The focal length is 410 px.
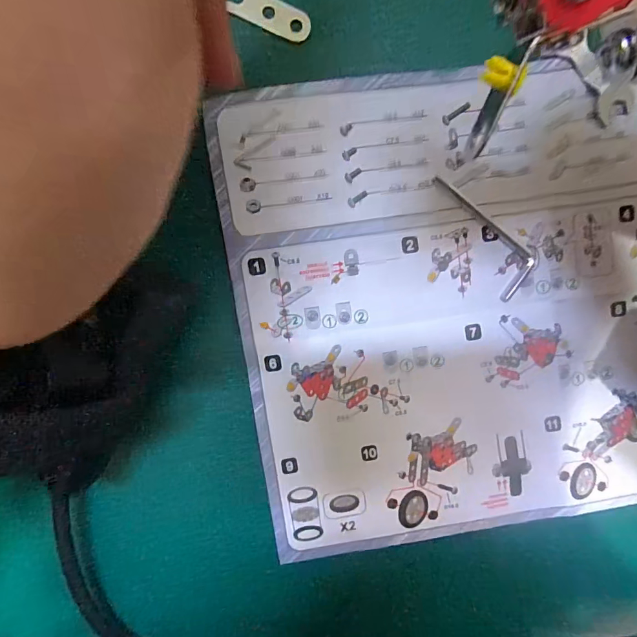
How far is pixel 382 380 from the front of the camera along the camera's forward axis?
153mm

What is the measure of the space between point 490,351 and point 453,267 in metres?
0.035

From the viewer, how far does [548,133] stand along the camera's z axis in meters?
0.150

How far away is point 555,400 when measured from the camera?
15.6 cm

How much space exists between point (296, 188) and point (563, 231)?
100 millimetres

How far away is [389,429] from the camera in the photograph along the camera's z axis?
0.154 metres

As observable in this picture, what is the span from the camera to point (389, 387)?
0.154 metres

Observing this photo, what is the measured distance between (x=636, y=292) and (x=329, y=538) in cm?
15.0

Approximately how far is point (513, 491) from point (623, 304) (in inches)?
3.27

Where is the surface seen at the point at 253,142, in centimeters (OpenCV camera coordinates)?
(-2.2, -5.9, 13.9)

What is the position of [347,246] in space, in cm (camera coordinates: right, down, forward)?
(1.0, -2.6, 14.9)

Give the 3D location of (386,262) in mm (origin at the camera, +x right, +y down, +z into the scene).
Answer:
(25, -20, 151)

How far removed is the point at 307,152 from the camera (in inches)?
5.62

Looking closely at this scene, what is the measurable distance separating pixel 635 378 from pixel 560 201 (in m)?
0.075

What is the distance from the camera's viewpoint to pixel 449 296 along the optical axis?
15.3 cm

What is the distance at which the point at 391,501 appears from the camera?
0.156 metres

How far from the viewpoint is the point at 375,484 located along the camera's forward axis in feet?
0.511

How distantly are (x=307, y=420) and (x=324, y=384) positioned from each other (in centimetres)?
1.6
